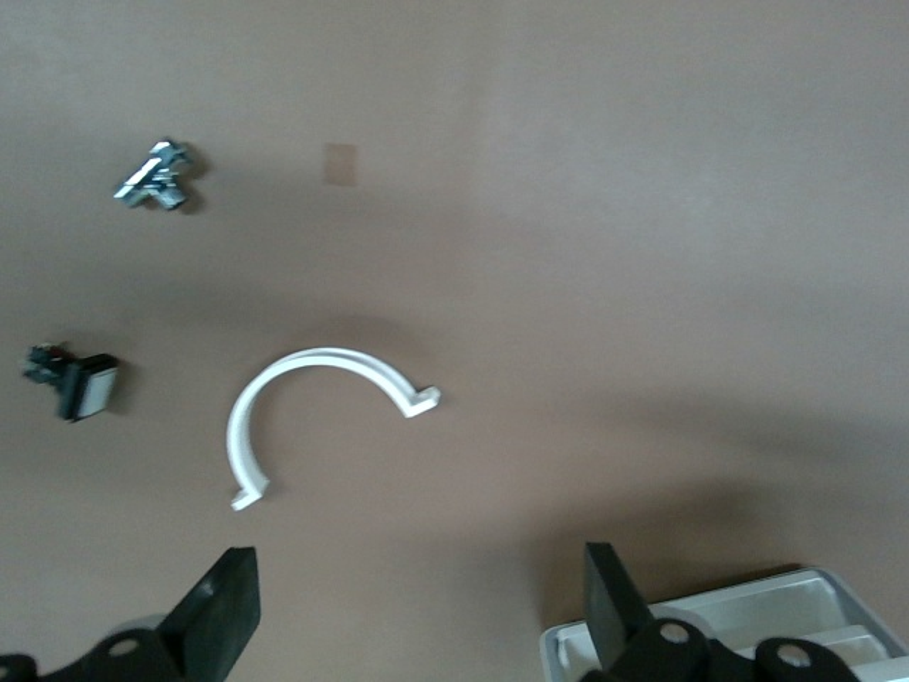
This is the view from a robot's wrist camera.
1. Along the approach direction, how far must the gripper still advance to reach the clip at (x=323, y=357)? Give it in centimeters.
27.6 cm.
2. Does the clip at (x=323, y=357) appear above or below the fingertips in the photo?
Above.
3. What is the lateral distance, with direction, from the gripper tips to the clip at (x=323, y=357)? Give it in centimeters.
Left by 9.8 cm.
